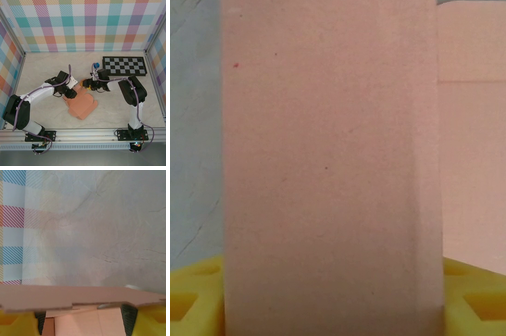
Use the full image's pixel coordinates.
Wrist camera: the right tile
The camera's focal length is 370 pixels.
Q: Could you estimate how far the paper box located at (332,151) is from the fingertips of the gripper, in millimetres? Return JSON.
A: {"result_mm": 46}
